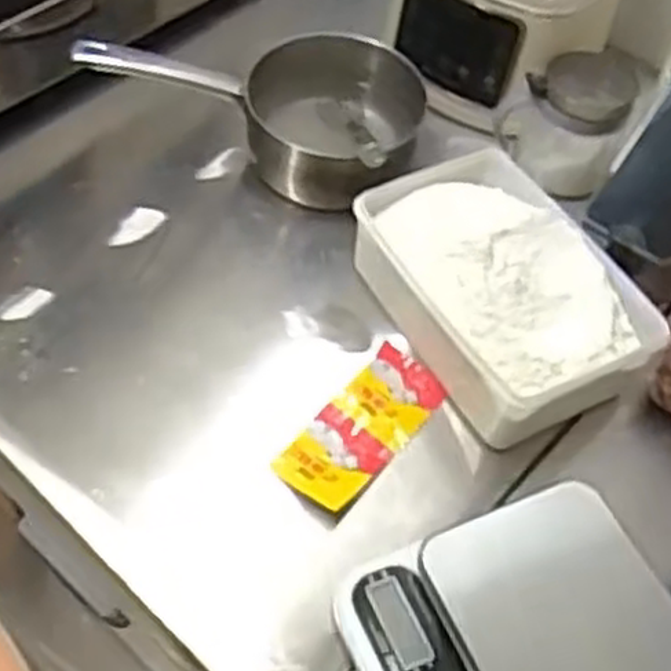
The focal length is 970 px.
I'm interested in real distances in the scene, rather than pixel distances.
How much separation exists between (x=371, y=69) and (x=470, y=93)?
0.104 meters

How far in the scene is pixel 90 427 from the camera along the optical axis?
0.714 meters

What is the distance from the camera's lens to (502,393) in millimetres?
686

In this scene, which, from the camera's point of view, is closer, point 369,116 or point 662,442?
point 662,442

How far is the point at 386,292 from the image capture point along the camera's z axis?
0.803m

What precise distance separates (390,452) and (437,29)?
402 mm

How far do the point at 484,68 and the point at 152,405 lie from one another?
1.436 ft

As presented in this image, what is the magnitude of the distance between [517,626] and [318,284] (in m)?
0.323

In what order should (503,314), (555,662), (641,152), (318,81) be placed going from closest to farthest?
(555,662) → (503,314) → (641,152) → (318,81)

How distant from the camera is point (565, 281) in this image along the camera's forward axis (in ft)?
2.444

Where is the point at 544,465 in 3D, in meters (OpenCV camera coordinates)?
(0.149, 0.091, 0.727)

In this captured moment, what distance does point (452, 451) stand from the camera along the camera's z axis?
73.1cm

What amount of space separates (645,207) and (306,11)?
0.461 metres

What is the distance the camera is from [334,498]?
684 millimetres

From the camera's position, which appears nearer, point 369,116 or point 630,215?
point 630,215

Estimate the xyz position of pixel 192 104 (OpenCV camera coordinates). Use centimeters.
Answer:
(-15.0, -24.3, 99.8)

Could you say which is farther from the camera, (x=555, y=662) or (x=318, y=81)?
(x=318, y=81)

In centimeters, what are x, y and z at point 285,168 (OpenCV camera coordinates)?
(-4.2, -14.3, 82.5)

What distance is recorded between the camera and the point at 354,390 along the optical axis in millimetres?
747

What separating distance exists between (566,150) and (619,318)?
22.0 centimetres

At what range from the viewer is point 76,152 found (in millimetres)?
965

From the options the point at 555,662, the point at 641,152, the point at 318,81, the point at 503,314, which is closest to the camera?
the point at 555,662

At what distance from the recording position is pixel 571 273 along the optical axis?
2.457ft
